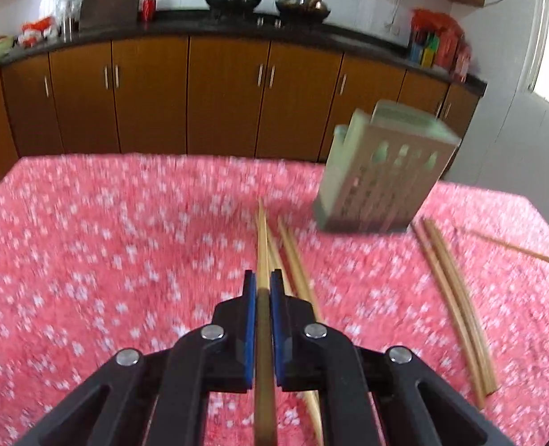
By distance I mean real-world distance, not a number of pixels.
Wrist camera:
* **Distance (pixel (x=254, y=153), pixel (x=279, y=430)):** 1459 mm
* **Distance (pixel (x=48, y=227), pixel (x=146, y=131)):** 1213 mm
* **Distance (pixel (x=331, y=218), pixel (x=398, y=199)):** 83 mm
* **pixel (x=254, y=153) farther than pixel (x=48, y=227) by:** 1270 mm
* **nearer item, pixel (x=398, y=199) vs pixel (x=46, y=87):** pixel (x=398, y=199)
